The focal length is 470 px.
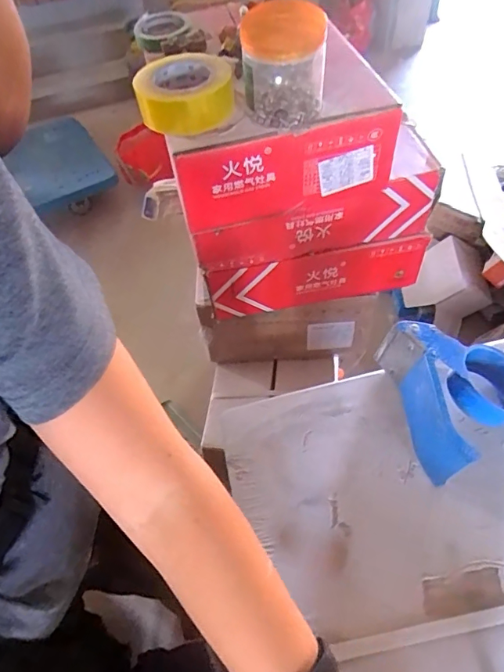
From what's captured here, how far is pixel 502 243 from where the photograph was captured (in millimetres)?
1475

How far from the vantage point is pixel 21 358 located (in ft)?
0.72

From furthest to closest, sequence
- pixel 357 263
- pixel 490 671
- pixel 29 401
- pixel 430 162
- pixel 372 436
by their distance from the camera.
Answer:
pixel 357 263
pixel 430 162
pixel 372 436
pixel 490 671
pixel 29 401

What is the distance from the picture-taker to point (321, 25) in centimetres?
52.1

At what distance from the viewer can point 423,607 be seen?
39.4cm

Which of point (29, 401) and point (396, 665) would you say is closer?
point (29, 401)

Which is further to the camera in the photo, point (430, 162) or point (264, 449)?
point (430, 162)

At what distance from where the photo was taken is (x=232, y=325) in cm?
100.7

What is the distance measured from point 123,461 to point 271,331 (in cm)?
75.5

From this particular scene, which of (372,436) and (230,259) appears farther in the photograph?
(230,259)

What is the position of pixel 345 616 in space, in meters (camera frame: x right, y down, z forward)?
(0.078, 0.233, 0.397)

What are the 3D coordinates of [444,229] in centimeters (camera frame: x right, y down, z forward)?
(63.0, -35.0, 152.5)

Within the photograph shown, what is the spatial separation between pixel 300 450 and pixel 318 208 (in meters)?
0.40

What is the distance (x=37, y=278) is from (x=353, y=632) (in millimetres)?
367

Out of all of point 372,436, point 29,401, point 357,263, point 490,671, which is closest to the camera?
point 29,401

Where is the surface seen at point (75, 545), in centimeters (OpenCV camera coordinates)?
(-15.4, 18.3, 42.0)

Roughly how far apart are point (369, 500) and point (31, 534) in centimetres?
29.3

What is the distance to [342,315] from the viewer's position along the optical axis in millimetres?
972

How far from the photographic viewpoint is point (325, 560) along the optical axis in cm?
42.4

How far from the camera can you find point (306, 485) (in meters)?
0.47

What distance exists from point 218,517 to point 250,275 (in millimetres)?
606

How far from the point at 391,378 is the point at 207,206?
0.34m

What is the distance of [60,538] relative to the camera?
0.40 metres
